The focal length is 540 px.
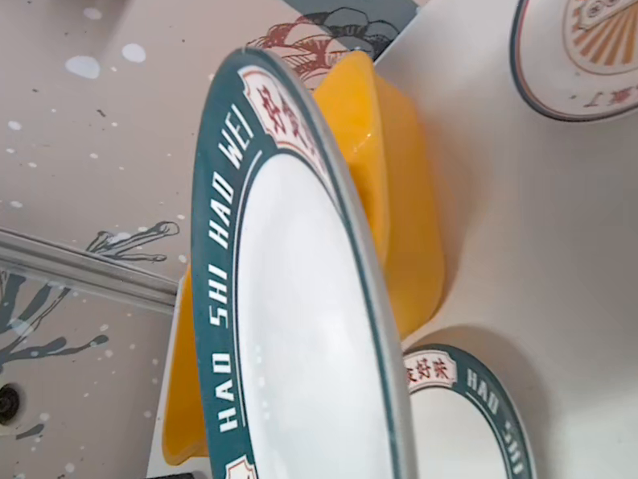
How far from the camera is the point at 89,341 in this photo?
35.40 inches

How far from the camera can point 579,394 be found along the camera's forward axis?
0.263 m

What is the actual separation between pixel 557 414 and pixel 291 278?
17.6cm

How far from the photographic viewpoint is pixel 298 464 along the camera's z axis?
18.8 centimetres

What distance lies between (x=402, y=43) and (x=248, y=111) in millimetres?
415

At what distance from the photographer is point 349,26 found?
22.82 inches

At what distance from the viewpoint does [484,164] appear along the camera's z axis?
0.382 m

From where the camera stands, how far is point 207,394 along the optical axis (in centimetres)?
24.6

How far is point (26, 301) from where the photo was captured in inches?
34.63

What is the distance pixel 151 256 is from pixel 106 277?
77 millimetres

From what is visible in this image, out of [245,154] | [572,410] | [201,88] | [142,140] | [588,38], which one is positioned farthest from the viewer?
[142,140]

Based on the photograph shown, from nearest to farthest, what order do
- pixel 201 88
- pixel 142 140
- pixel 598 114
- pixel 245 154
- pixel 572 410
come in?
pixel 245 154, pixel 572 410, pixel 598 114, pixel 201 88, pixel 142 140

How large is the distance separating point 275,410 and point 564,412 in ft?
0.522

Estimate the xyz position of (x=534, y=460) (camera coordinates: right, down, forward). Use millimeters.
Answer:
(116, 110, 274)

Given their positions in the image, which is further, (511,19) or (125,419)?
(125,419)

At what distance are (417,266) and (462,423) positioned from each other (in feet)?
0.313

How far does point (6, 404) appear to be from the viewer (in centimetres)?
34.6

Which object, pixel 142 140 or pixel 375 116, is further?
pixel 142 140

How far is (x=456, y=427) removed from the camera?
321 millimetres

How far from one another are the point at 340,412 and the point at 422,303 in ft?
0.687

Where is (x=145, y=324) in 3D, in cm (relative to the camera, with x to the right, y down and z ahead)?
(-27.3, 13.0, 95.6)

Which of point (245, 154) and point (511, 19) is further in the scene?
point (511, 19)

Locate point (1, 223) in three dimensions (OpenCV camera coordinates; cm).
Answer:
(-44.0, -2.2, 86.6)
